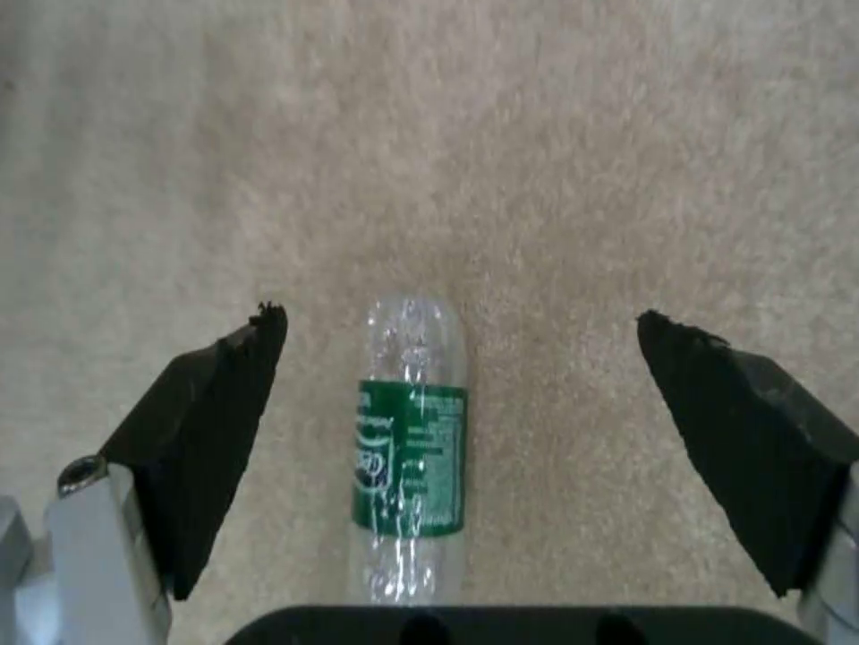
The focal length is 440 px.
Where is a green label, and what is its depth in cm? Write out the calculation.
Position in the image: (410, 433)
Edge pixels: (355, 457), (464, 462)
Span in the image = sqrt((464 - 355)**2 + (462 - 457)**2) = 109 px
Actual span ~ 5.2 cm
Distance from the camera = focal length * actual span / span in the image = 440 * 5.2 / 109 = 21.0 cm
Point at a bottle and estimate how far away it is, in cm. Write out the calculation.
Position in the image: (407, 545)
Edge pixels: (355, 449), (464, 453)
Span in the image = sqrt((464 - 355)**2 + (453 - 449)**2) = 109 px
Actual span ~ 5.3 cm
Distance from the camera = focal length * actual span / span in the image = 440 * 5.3 / 109 = 21.4 cm
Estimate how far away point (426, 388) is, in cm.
20.6
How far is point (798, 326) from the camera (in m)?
0.243
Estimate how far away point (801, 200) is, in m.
0.254
